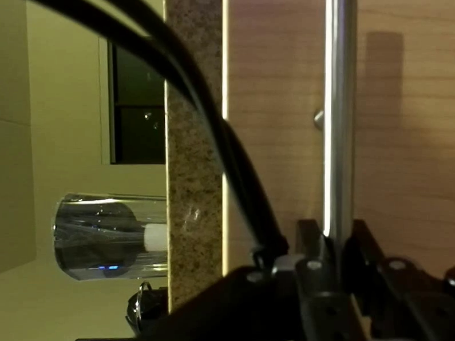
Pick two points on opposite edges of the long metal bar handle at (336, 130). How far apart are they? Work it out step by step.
True size ≈ 1.1 cm
Edges: (323, 130), (353, 131)
Size in the image = √((353 − 323)² + (131 − 130)²) = 30 px
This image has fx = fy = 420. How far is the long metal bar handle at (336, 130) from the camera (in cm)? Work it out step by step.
Depth = focal length × true size ÷ size in the image = 420 × 1.1 ÷ 30 = 15.4 cm
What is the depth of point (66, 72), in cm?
438.0
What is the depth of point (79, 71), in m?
4.390
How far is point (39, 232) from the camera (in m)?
4.558
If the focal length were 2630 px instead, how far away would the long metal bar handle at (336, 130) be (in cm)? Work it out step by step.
Depth = focal length × true size ÷ size in the image = 2630 × 1.1 ÷ 30 = 96.4 cm
